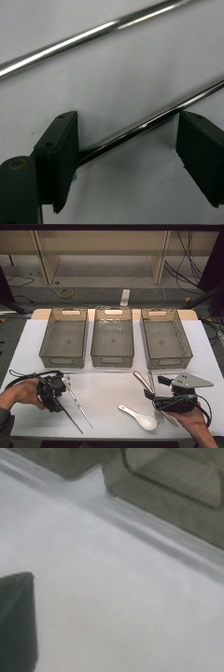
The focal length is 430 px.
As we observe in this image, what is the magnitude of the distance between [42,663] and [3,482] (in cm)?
20.0

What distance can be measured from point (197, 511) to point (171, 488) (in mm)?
25

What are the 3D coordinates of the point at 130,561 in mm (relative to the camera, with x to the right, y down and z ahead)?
(13, 1, 282)

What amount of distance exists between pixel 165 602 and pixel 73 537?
0.093m

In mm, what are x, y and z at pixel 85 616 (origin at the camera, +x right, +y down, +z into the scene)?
(-15, 33, 252)

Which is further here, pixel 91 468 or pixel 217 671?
pixel 91 468

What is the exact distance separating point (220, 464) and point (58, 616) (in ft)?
0.416

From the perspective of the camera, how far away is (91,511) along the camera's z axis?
0.329 m

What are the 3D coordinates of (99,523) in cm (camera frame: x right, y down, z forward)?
(-0.9, -2.7, 31.6)

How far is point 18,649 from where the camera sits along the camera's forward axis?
8.7 cm

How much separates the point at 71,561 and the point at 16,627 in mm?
204

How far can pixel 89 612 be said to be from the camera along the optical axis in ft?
0.833

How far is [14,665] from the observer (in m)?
0.085

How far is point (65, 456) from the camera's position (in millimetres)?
349

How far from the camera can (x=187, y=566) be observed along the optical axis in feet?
0.886

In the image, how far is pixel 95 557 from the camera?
289 mm

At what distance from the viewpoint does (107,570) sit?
0.910 ft

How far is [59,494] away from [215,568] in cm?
14.9

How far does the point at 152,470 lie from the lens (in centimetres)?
29.6
